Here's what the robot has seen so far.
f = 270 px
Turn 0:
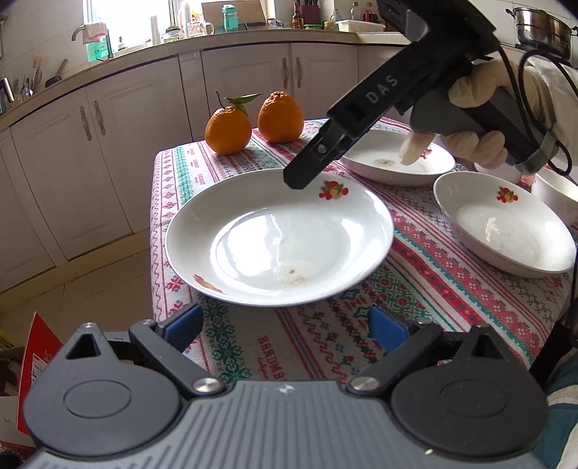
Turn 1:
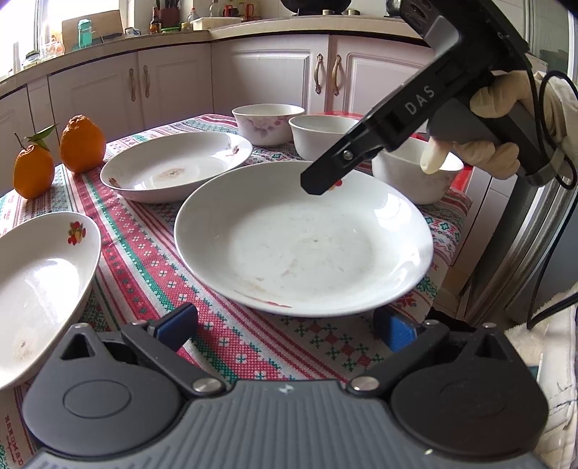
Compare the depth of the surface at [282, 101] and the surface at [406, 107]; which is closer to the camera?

the surface at [406, 107]

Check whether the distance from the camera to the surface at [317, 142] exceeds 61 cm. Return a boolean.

false

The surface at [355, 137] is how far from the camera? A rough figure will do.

About 13 cm from the camera.

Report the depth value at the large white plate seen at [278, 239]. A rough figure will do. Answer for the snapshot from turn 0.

It's about 22 cm away.

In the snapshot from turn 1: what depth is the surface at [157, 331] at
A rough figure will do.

Somewhere near 9 cm.

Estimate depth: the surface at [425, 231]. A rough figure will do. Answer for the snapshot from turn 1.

16 cm, roughly.

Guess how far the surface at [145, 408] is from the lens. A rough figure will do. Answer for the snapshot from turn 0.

Depth: 5 cm.

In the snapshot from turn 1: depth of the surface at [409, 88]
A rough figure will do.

I'd estimate 10 cm.

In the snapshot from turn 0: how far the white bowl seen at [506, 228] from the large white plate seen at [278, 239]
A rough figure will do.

25 cm or so.

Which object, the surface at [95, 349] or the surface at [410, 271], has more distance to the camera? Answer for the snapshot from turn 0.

The surface at [410, 271], by depth.

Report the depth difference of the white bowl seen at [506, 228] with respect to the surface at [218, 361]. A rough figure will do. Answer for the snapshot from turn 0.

by 8 cm

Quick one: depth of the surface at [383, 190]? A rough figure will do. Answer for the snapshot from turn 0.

That's 30 cm.

